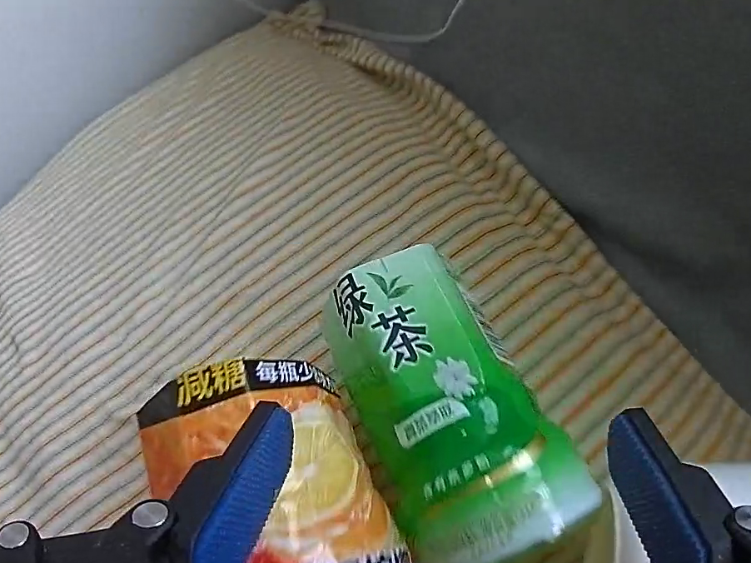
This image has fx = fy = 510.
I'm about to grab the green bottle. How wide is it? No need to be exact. 51 mm
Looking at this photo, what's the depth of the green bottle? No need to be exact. 138 mm
